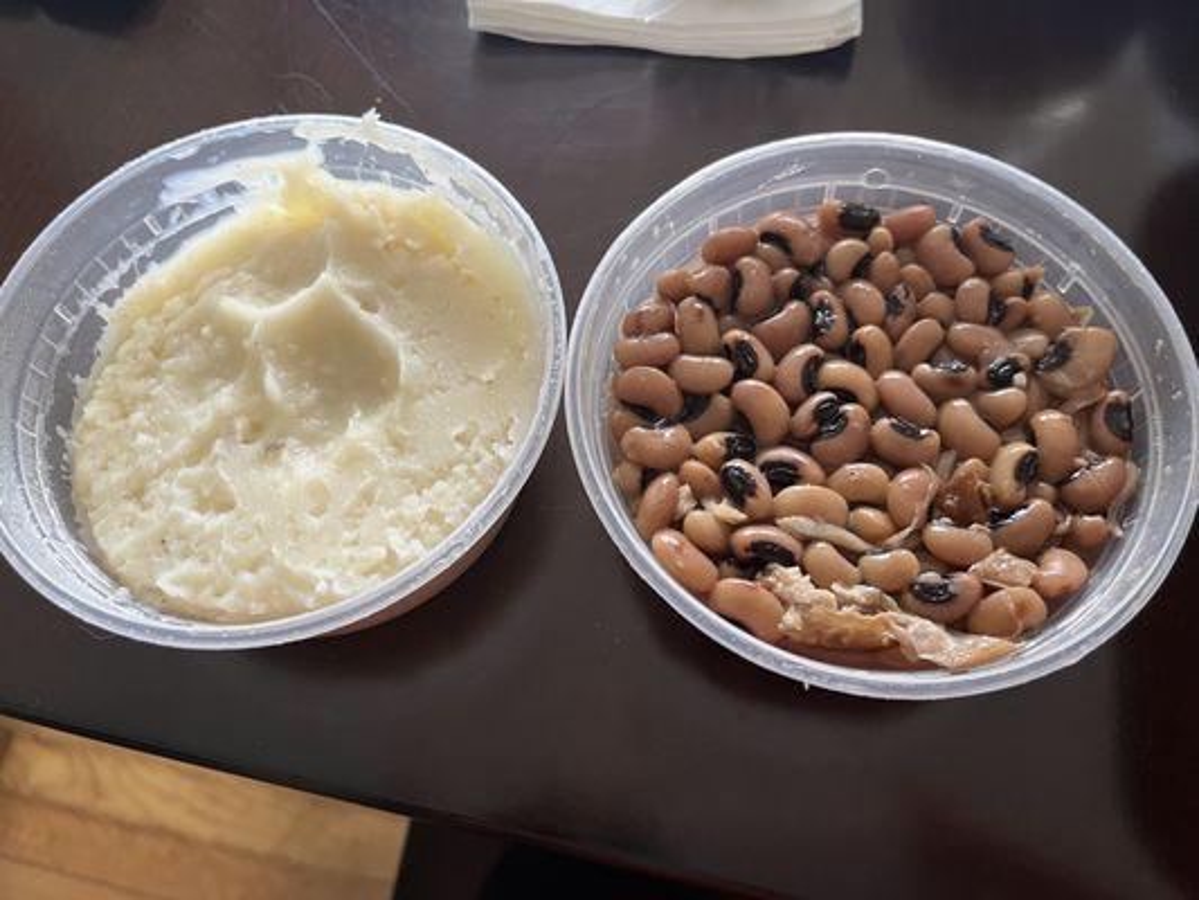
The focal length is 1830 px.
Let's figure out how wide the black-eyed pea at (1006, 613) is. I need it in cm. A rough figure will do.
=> 1 cm.
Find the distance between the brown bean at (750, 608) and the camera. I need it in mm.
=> 327 mm.
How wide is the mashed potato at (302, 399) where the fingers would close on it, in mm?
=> 100 mm.
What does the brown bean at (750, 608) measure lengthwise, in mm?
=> 14 mm.
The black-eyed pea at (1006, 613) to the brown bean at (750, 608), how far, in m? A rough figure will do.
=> 0.05 m.
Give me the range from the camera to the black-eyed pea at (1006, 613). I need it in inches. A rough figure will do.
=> 13 in.
